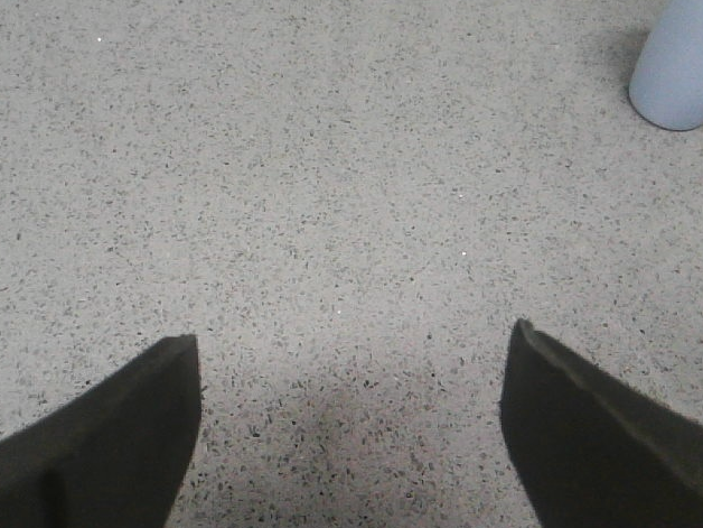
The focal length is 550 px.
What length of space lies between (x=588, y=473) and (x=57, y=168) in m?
0.317

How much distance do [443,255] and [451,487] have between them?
11.8 centimetres

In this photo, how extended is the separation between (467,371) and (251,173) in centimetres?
16.5

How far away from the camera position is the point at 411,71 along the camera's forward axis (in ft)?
1.205

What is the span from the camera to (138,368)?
94 mm

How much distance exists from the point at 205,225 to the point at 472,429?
0.574ft

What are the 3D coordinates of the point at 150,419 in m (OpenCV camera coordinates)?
(-0.032, 0.025, 0.090)

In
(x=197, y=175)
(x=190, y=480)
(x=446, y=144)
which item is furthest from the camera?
(x=446, y=144)

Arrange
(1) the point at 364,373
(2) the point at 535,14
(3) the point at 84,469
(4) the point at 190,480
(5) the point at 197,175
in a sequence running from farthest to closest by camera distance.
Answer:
1. (2) the point at 535,14
2. (5) the point at 197,175
3. (1) the point at 364,373
4. (4) the point at 190,480
5. (3) the point at 84,469

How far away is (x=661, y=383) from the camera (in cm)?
28.3

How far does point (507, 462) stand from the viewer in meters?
0.261

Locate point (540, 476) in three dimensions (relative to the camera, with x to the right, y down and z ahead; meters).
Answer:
(0.034, 0.038, 0.101)

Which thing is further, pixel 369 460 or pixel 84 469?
pixel 369 460

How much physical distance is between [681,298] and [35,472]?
1.065 ft

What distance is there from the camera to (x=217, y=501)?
0.804ft

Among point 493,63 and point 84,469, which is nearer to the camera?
point 84,469

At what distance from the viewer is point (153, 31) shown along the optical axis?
1.201ft

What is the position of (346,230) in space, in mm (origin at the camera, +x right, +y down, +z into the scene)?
(-3, -19, 309)

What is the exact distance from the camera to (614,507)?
0.080 metres

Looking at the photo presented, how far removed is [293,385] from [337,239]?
0.084m

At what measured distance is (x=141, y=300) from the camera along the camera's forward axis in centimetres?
28.2

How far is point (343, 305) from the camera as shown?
0.289 meters

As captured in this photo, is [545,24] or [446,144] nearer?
[446,144]
